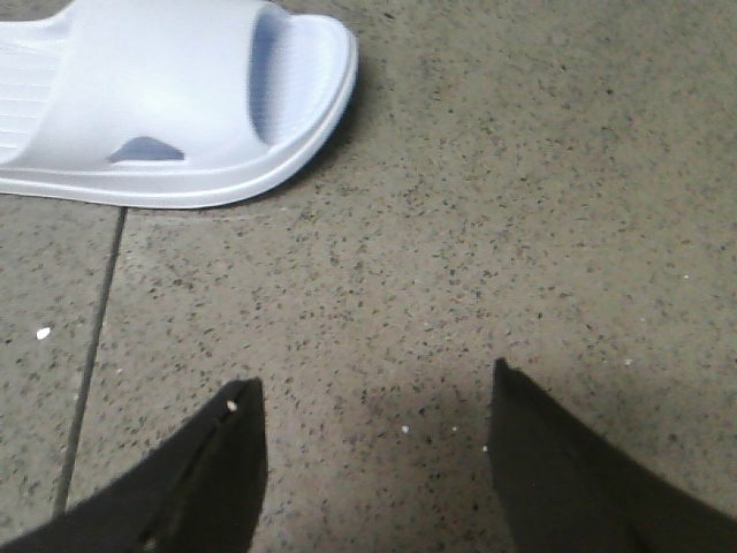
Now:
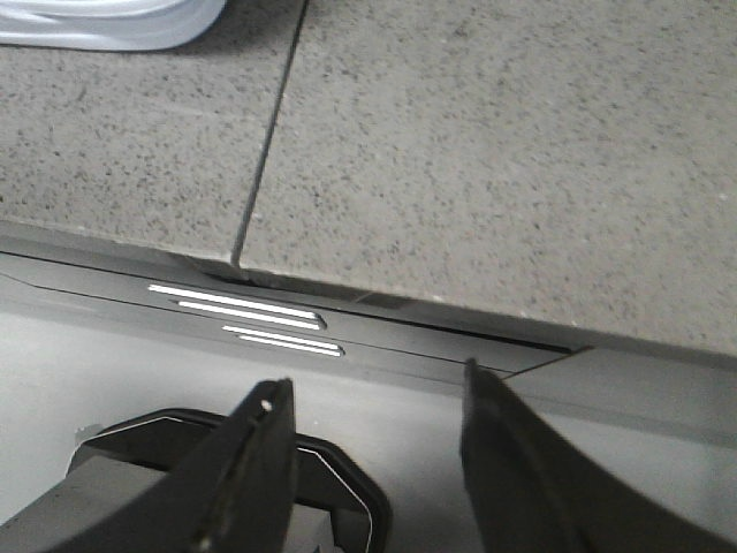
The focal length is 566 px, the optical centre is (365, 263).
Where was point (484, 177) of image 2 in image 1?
[359, 385]
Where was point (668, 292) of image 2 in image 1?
hidden
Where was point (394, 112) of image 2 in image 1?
[242, 321]
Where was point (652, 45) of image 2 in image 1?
[514, 199]
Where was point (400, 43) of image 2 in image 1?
[240, 238]
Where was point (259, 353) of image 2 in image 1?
hidden
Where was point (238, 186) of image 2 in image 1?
[52, 455]
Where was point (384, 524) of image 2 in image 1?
out of view
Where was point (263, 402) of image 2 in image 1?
on the gripper
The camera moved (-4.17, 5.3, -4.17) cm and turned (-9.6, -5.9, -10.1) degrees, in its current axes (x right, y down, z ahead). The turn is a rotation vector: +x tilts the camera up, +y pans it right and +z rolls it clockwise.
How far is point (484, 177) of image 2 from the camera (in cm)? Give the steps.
Same point in image 1: (359, 385)
Lens distortion: small
Corrected for the turn = (359, 385) rotated by (9.6, 5.9, 10.1) degrees = (404, 291)
Parallax in y = 291 − 177 = 114 px
Pixels from centre = 291 − 263 = 28 px
Depth = (focal length × move down − pixels from centre × move ahead) / parallax = (566 × 5.3 − 28 × (-4.17)) / 114 = (2999.8 − (-116.76)) / 114 = 3116.56 / 114 = 27.3 cm
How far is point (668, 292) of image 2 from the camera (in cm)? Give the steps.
Same point in image 1: hidden, so can't triangulate
Estimated depth ≈ 25.7 cm
